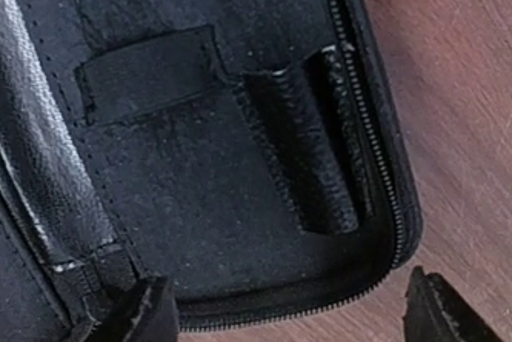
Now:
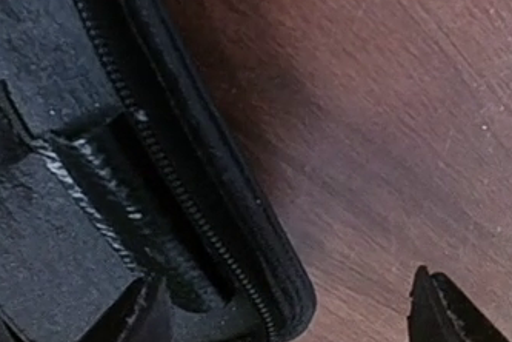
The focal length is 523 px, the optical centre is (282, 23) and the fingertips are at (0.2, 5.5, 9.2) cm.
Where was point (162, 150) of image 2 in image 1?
[356, 76]
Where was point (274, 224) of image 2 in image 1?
[405, 155]
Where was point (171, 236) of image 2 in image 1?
[333, 157]
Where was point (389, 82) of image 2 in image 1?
[472, 67]
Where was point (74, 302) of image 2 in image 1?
[214, 235]
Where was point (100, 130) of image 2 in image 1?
[295, 65]
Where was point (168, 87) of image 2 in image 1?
[359, 33]
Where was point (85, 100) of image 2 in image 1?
[283, 44]
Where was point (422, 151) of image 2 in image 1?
[490, 128]
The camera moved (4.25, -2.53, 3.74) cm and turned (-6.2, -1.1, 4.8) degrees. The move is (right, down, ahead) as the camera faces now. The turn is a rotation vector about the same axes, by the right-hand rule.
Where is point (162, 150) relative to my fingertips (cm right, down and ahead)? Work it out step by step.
Match in image 1: (356, 76)
Lens distortion: small
With the camera's turn undone = (356, 76) rotated by (6.2, 1.1, -4.8) degrees = (368, 13)
Shift in x = 368 - 162 = 206 px
Pixels from centre = 368 - 282 = 86 px
Depth = (focal length * move right - pixels from centre * move ahead) / shift = (523 * 4.25 - 86 * 3.74) / 206 = (2222.75 - 321.64) / 206 = 1901.11 / 206 = 9.2 cm
Right of the camera = (x - centre x) * depth / focal length = (162 - 282) * 9.2 / 523 = -2.1 cm
Down from the camera = (y - centre y) * depth / focal length = (150 - 23) * 9.2 / 523 = 2.2 cm
From the fingertips = (right, down, depth) - fingertips = (-2.1, 2.2, 9.2) - (0.2, 5.5, 9.2) = (-2.3, -3.3, 0.0) cm
If I closed now, would that point be between the fingertips? no
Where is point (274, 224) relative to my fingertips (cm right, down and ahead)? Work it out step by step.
Match in image 1: (405, 155)
Lens distortion: large, but it mostly cancels out here
With the camera's turn undone = (405, 155) rotated by (6.2, 1.1, -4.8) degrees = (421, 86)
Shift in x = 421 - 274 = 147 px
Pixels from centre = 421 - 282 = 139 px
Depth = (focal length * move right - pixels from centre * move ahead) / shift = (523 * 4.25 - 139 * 3.74) / 147 = (2222.75 - 519.86) / 147 = 1702.89 / 147 = 11.6 cm
Right of the camera: about -0.2 cm
Down from the camera: about 4.7 cm
From the fingertips = (right, down, depth) - fingertips = (-0.2, 4.7, 11.6) - (0.2, 5.5, 9.2) = (-0.4, -0.8, 2.4) cm
If I closed now, would that point be between the fingertips? no
